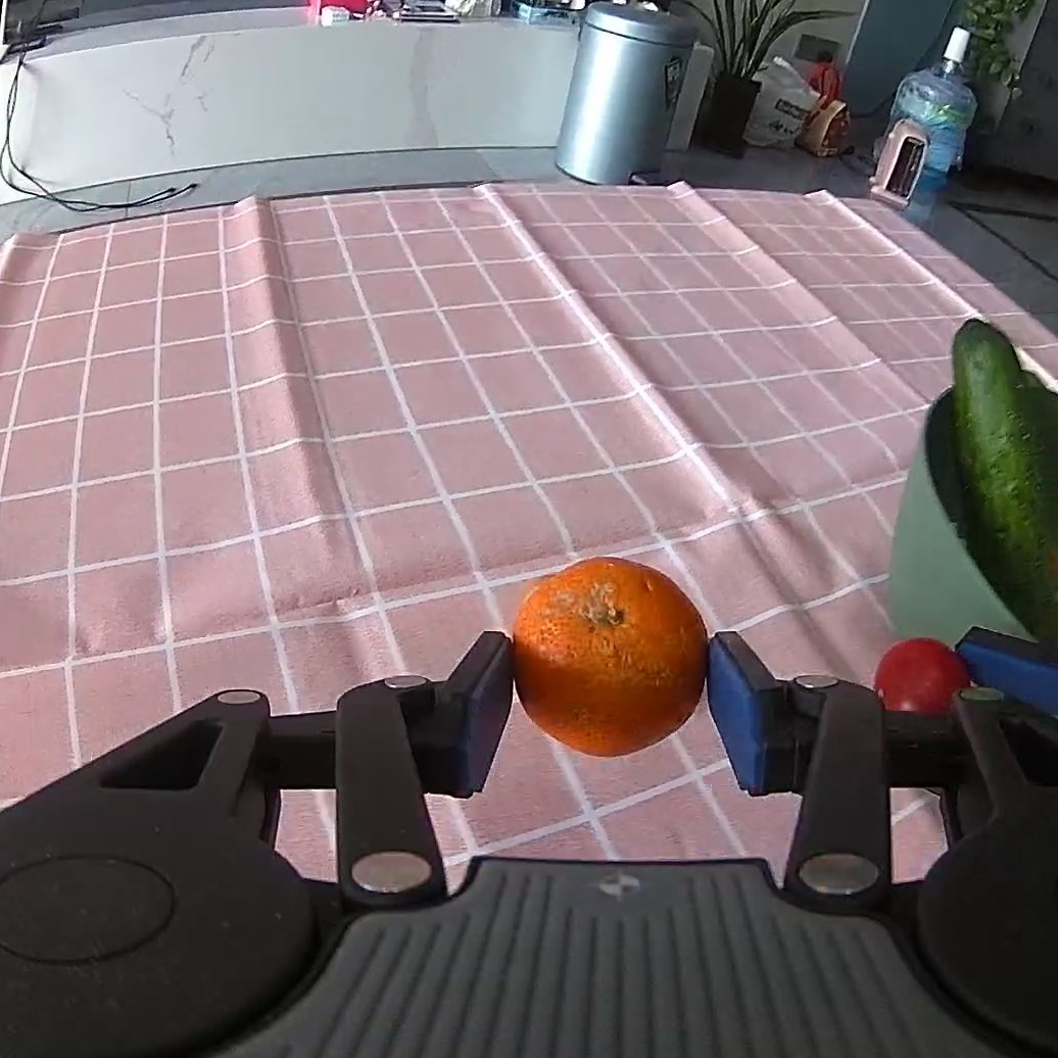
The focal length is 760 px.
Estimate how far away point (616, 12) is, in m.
1.45
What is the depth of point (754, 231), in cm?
58.1
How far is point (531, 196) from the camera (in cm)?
53.7
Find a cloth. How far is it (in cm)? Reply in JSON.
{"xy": [111, 476], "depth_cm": 26.8}
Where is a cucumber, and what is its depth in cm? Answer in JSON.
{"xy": [997, 402], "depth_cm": 27.3}
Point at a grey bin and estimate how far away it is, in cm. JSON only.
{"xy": [633, 52], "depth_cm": 144.1}
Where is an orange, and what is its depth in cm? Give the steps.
Position in the image: (611, 637)
Opposite edges: (610, 559), (610, 756)
Apparent span = 756 − 559 = 197 px
Physical span ≈ 4.0 cm
Distance = focal length × physical span / apparent span = 760 × 4.0 / 197 = 15.4 cm
